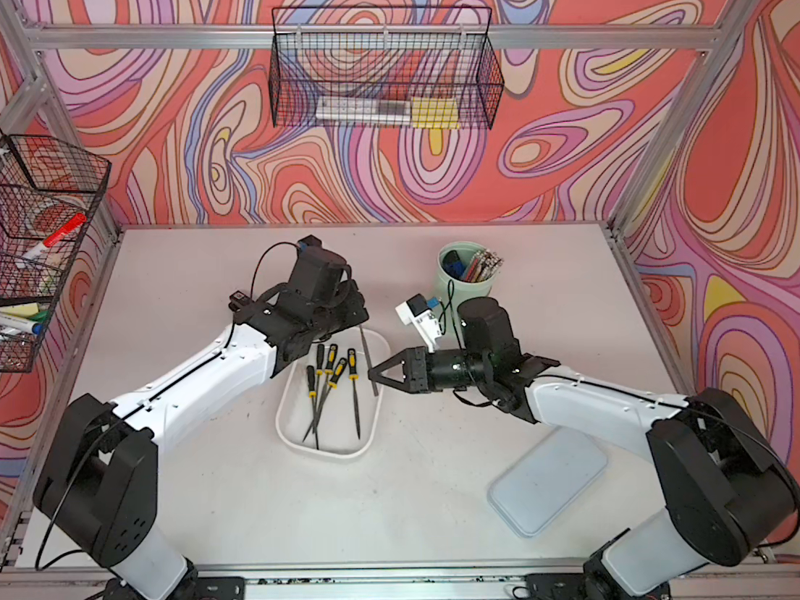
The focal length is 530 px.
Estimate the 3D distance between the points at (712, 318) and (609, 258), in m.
0.26
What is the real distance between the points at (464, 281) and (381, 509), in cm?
40.3
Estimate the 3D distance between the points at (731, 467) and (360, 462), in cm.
53.1
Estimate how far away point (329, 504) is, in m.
0.84
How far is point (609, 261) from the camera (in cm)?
118.6
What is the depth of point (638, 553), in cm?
59.2
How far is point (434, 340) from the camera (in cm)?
79.6
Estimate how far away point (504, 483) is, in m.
0.84
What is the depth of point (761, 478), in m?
0.47
